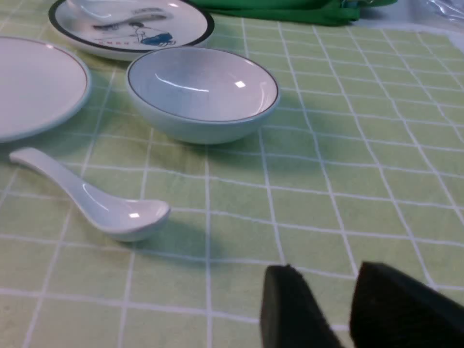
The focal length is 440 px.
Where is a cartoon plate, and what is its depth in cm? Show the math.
Pixel: (140, 39)
Opposite edges: (55, 30), (213, 30)
Size in the image = 213 − 55 = 158 px
Real size ≈ 16.9 cm
Distance from the camera = focal length × real size / size in the image = 440 × 16.9 / 158 = 47.1 cm
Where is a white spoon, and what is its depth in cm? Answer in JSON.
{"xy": [129, 219], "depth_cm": 26.9}
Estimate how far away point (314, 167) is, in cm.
35.7
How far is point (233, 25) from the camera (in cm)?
56.3
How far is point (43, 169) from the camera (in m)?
0.32
